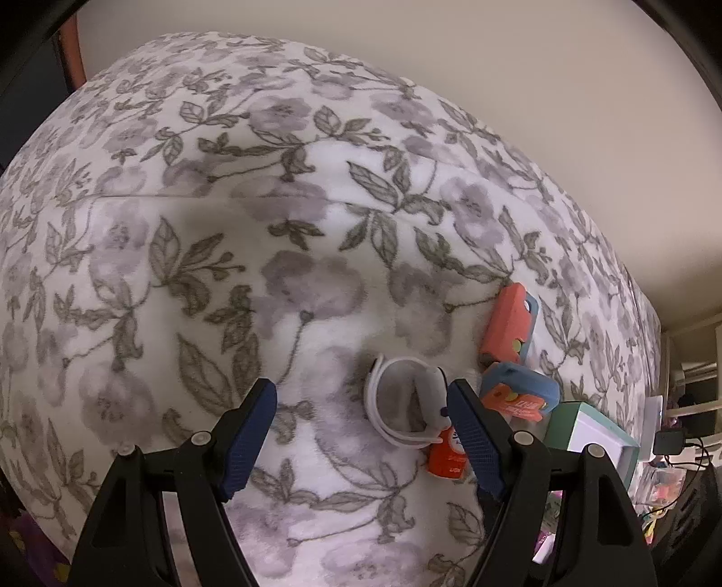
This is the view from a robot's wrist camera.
Query: camera to the point at <266, 152> distance pls
Report lengths in mm.
Result: Approximately 196 mm.
Query: Is the point at <239, 305> less than 400 mm out from the lens?
Result: yes
Query: From the camera, how far is the point at <246, 463>? Report lengths in mm.
Result: The point at <246, 463> sits about 76 mm away.
Query: Find the depth of the point at <278, 369>. Report lengths in mm.
Result: Approximately 158 mm.
Query: Which sits closer to the camera, the point at <264, 471> or the point at <256, 114>, in this frame?
Result: Looks like the point at <264, 471>.
